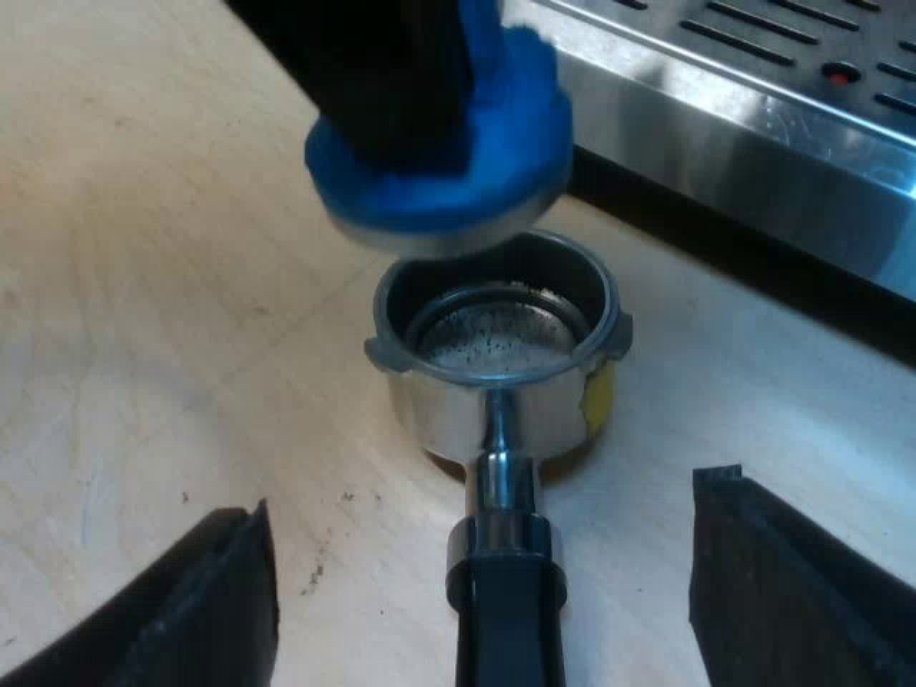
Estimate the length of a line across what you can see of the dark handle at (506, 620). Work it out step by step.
Actual size: about 2.0 cm
Opposite edges: (460, 620), (558, 620)
Size in the image = 558 - 460 = 98 px
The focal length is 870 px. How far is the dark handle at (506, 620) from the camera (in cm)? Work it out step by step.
Depth = focal length * actual size / size in the image = 870 * 2.0 / 98 = 17.8 cm
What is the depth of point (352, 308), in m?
0.267
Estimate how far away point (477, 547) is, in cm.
18.7
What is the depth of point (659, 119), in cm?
25.5
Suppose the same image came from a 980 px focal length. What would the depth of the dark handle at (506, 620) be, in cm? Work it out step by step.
Depth = focal length * actual size / size in the image = 980 * 2.0 / 98 = 20.0 cm
